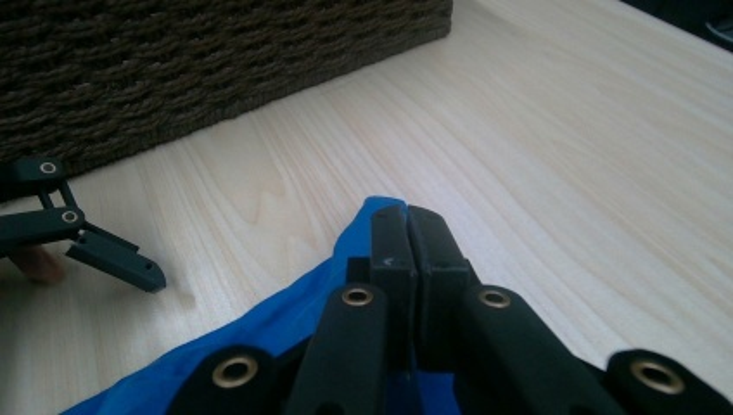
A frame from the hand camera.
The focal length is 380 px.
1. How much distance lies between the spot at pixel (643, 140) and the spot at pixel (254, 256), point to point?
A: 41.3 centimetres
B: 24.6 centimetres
B
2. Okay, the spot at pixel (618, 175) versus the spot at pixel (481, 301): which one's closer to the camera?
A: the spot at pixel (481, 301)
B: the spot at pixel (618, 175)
A
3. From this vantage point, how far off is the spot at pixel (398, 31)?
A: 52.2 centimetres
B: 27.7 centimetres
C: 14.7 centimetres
B
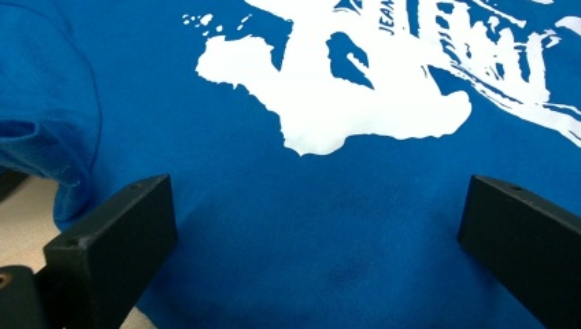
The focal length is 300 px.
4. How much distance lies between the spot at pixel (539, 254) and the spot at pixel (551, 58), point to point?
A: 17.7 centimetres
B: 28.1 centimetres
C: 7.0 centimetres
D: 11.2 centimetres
D
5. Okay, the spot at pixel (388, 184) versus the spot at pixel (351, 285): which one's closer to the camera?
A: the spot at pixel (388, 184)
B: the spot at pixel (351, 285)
B
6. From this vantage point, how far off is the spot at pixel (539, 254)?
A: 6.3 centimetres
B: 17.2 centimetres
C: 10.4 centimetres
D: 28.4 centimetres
A
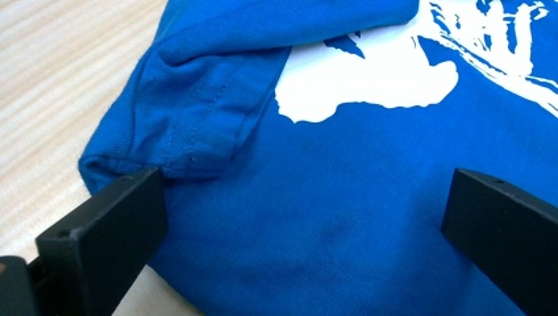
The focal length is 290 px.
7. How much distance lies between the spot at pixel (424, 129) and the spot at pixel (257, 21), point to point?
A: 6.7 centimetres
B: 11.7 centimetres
A
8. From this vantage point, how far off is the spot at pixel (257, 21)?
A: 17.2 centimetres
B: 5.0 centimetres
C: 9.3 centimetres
C
